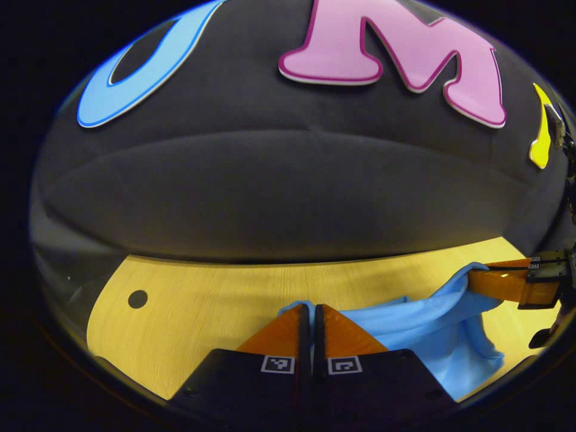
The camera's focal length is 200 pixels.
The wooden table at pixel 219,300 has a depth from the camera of 27.0 centimeters.
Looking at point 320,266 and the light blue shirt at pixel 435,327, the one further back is point 320,266.
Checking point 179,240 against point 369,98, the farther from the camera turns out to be point 179,240.
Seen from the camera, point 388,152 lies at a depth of 18.7 centimeters.
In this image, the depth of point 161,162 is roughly 19.8 centimeters.
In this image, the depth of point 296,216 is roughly 24.9 centimeters.
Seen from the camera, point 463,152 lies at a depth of 17.0 centimeters.
